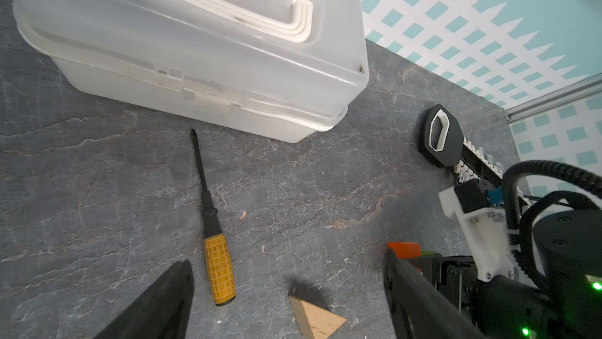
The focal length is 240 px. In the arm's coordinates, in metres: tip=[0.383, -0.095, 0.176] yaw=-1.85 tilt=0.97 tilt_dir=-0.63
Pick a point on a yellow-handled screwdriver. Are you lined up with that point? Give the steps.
Yellow-handled screwdriver: pixel (218, 268)
Where the gripper would land if it went straight down: (215, 266)
Error right in the image ≈ 0.002 m
Error up in the image ≈ -0.001 m
Image right, in the arm's axes = (cos(yaw), sin(yaw)) = (cos(-1.85), sin(-1.85)) = (-0.276, -0.961)
Image up, in the arm's axes = (-sin(yaw), cos(yaw)) = (0.961, -0.276)
Move = error right × image right + error up × image up = 0.002 × (-0.276, -0.961) + (-0.001) × (0.961, -0.276) = (-0.002, -0.002) m
Target = tip + move = (0.383, -0.095) + (-0.002, -0.002) = (0.381, -0.097) m
Length of the move = √((-0.002)² + (-0.002)²) = 0.003 m
Lined up (within 0.02 m)? 0.003 < 0.02, so yes
